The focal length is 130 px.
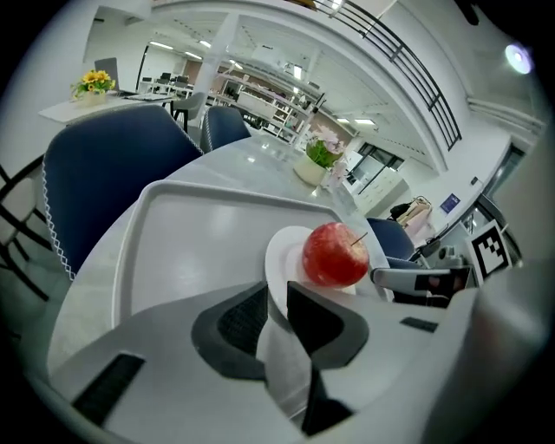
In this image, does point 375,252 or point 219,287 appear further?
point 375,252

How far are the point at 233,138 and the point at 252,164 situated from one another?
0.909ft

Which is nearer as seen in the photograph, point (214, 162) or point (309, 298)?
point (309, 298)

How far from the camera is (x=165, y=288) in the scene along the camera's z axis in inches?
3.35

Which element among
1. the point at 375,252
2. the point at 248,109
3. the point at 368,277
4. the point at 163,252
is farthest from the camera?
the point at 248,109

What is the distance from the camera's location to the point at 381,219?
2.542ft

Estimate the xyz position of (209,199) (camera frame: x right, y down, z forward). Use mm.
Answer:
(-96, -29, 174)

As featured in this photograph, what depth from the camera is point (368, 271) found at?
0.24 m

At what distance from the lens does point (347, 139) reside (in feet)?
17.89

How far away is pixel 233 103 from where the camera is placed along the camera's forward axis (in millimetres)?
1771

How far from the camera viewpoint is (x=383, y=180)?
3.15 meters

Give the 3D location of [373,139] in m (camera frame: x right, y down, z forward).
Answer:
(4.052, -3.378, 4.259)

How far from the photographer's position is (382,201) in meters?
3.06

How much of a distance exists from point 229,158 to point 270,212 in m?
0.21

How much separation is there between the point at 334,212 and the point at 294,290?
282mm

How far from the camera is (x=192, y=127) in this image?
1927 millimetres

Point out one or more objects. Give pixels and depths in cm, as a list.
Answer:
- apple [335,254]: 13.0 cm

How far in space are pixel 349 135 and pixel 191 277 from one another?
24.936 ft
